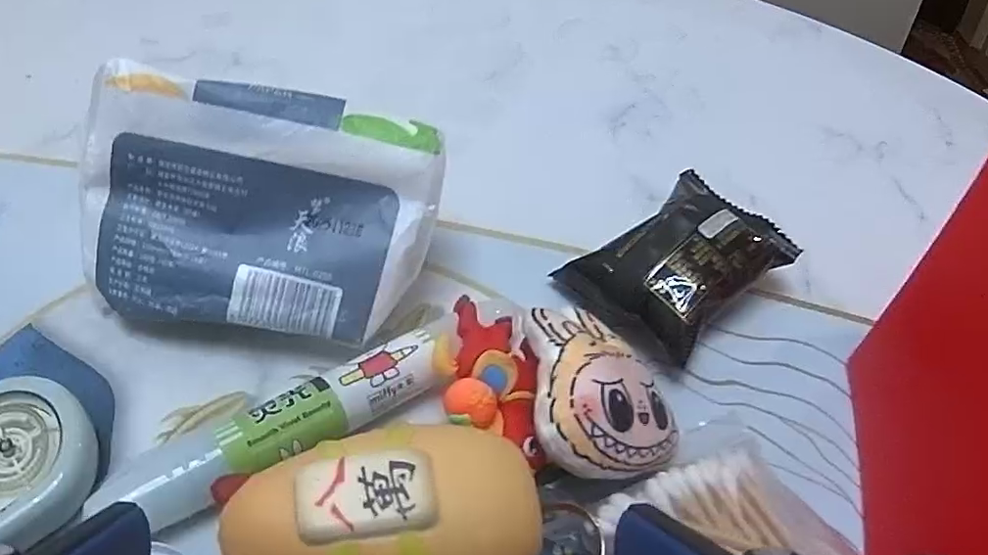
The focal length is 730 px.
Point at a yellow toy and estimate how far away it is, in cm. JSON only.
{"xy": [383, 533], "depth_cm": 14.9}
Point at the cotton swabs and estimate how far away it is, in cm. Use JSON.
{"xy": [726, 504], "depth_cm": 17.3}
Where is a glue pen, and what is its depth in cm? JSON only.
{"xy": [285, 426], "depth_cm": 19.7}
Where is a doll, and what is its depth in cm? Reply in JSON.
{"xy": [608, 406], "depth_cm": 18.3}
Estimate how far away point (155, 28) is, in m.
0.361
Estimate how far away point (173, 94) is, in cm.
20.4
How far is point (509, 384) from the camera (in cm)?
20.4
